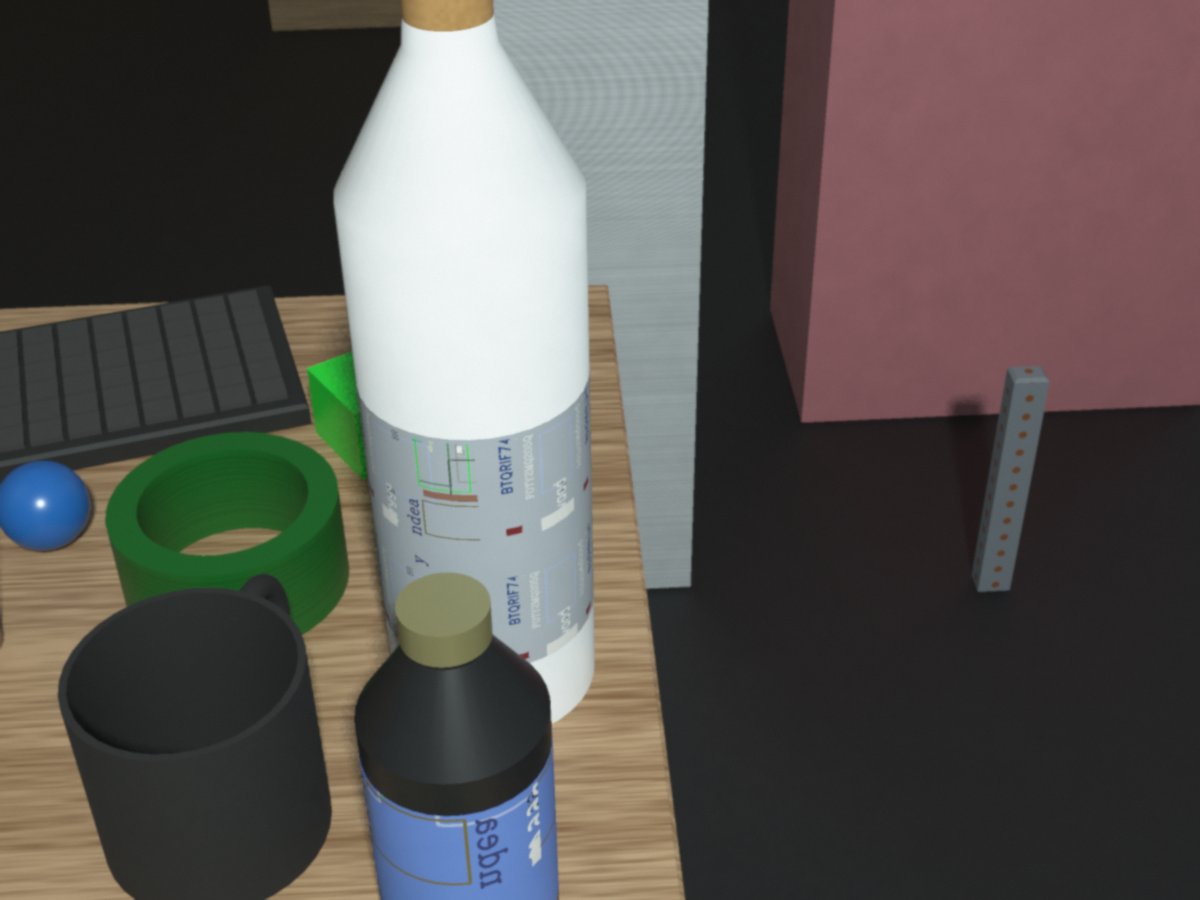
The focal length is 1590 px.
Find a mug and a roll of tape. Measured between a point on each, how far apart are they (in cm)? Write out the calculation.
Mug: at (190, 700), depth ≈ 64.1 cm
Roll of tape: at (228, 500), depth ≈ 76.1 cm
Gap across the image ≈ 7.8 cm
Depth gap = 76.1 - 64.1 = 12.0 cm
Total distance = √(gap across the image² + depth gap²) = √(7.8² + 12.0²) = 14.3 cm
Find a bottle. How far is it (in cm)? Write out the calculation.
Location: (457, 755)
Opposite edges: (357, 742), (551, 733)
Apparent size = √((551 - 357)² + (742 - 733)²) = 194 px
True size ≈ 6.3 cm
Distance = focal length × true size / apparent size = 1590 × 6.3 / 194 = 51.6 cm
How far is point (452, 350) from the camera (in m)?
0.55
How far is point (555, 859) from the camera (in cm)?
56.6
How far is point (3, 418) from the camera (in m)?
0.82
